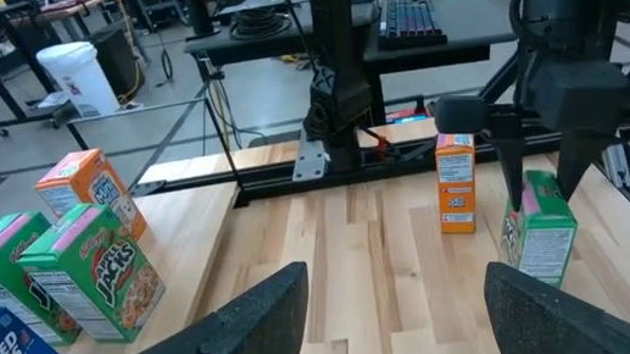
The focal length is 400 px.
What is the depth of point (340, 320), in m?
0.43
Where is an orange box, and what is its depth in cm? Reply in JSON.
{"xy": [455, 181], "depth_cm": 45.2}
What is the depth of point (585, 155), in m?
0.32
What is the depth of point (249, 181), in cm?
65.8
